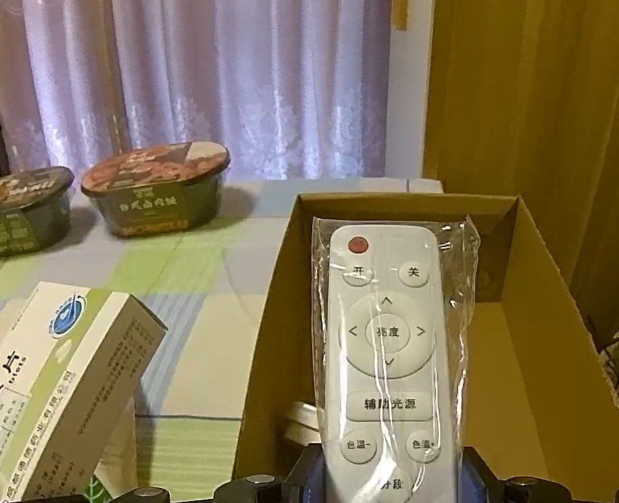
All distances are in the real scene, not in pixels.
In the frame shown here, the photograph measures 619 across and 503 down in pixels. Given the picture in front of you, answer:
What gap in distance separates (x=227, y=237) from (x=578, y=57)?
0.56 metres

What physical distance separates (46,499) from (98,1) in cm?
161.3

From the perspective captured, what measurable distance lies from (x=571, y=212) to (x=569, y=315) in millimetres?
555

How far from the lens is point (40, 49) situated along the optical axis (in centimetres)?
144.9

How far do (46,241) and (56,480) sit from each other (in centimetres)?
64.0

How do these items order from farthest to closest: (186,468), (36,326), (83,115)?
(83,115) > (186,468) > (36,326)

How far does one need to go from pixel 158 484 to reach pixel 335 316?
0.997 feet

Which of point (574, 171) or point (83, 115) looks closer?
point (574, 171)

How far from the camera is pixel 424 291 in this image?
15.0 cm

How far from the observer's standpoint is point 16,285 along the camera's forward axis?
627mm

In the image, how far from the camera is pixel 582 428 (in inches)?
11.26

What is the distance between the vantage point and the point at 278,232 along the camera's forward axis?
2.214 feet

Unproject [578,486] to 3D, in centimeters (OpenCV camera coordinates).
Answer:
(17.8, 15.4, 28.4)

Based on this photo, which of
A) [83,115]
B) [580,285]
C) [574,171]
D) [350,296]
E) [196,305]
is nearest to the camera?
[350,296]

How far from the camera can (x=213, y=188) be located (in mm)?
680

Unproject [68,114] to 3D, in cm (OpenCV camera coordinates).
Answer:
(-81.8, -48.1, 156.3)

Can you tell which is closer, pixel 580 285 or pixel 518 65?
pixel 518 65

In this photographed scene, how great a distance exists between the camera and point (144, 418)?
1.410 feet

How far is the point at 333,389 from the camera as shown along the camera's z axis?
0.14 metres

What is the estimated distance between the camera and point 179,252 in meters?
0.65

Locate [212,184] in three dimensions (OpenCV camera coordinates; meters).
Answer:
(-0.129, -0.090, 0.676)

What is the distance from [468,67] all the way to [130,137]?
4.102ft

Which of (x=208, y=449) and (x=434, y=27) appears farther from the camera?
(x=434, y=27)
